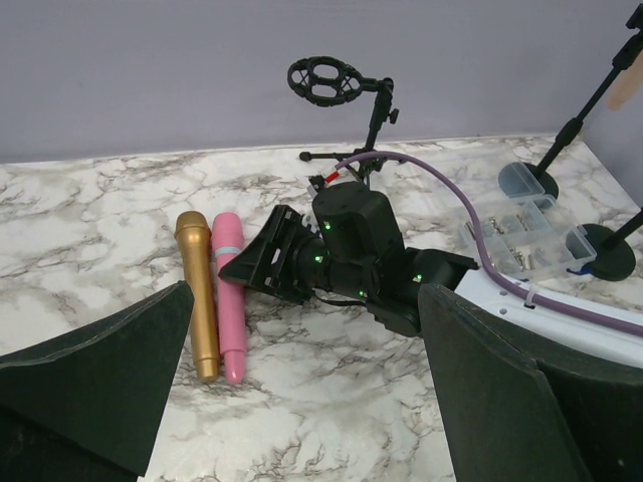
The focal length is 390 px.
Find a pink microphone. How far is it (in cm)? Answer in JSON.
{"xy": [226, 226], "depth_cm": 54.6}
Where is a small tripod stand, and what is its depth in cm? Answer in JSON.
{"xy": [349, 84], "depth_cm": 53.7}
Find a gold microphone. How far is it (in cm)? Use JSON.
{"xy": [193, 231], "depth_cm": 52.9}
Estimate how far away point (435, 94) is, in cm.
69.5
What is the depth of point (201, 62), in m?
0.56
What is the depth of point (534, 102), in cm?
76.1
